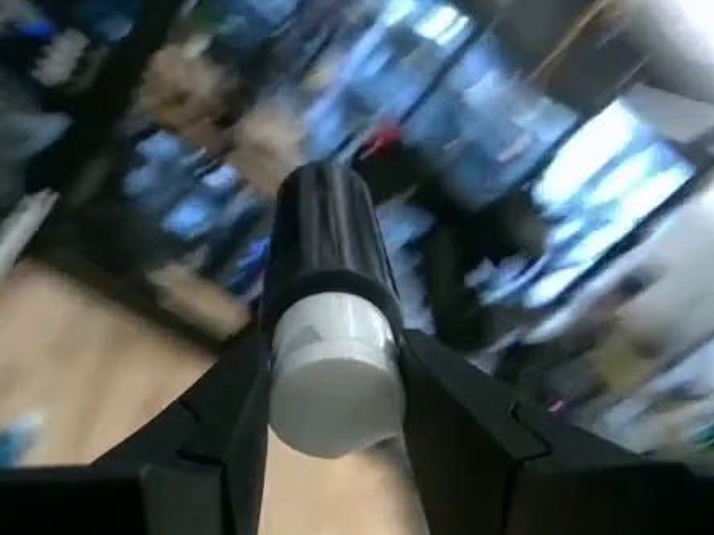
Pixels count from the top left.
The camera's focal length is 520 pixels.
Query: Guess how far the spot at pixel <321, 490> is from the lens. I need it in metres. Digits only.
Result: 0.75
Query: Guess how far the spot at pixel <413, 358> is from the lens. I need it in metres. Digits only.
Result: 0.09
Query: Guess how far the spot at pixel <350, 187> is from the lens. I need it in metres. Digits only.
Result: 0.16
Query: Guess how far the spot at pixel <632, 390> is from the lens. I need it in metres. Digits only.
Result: 3.45
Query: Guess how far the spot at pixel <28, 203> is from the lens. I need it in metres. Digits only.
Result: 0.64
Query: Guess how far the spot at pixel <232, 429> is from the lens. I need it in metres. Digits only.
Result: 0.07
